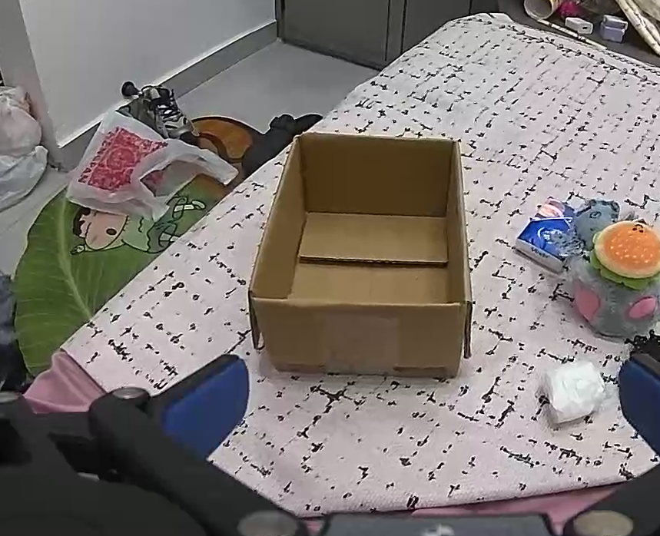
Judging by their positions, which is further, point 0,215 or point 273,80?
point 273,80

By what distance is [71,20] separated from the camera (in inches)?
48.34

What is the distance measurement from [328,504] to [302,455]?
0.144ft

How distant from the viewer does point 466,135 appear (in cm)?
66.3

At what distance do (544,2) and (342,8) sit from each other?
0.854 m

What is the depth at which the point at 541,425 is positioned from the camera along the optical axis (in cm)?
40.1

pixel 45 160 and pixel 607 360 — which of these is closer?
pixel 607 360

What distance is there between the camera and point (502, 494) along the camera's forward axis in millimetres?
354

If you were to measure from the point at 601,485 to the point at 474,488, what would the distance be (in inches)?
3.61

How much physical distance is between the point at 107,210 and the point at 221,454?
994mm

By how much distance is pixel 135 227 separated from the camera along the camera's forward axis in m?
1.238

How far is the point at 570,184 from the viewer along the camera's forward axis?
0.588 m

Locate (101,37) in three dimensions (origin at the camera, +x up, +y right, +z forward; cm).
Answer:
(57.9, -62.4, 132.9)

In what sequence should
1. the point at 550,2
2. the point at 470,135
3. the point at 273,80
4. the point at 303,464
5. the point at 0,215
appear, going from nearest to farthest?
the point at 303,464 → the point at 470,135 → the point at 550,2 → the point at 0,215 → the point at 273,80

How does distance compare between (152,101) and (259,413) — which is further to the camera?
(152,101)

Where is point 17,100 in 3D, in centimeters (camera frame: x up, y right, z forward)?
(39.6, -81.4, 125.3)

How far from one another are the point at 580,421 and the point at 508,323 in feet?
0.368

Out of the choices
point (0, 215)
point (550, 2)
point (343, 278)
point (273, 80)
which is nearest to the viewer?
point (343, 278)

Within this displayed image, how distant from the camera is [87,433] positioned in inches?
3.55

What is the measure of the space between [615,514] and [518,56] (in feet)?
2.849

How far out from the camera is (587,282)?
16.81 inches

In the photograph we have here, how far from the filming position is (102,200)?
1243mm

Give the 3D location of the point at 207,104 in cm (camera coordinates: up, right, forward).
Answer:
(47.0, -37.5, 161.8)
